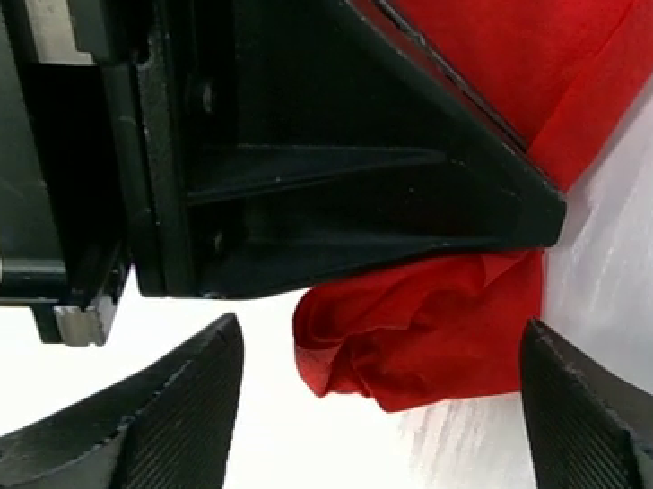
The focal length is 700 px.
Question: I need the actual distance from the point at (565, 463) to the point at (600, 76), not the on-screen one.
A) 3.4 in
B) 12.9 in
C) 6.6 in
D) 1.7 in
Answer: A)

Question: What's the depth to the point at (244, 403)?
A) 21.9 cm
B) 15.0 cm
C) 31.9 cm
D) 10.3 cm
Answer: A)

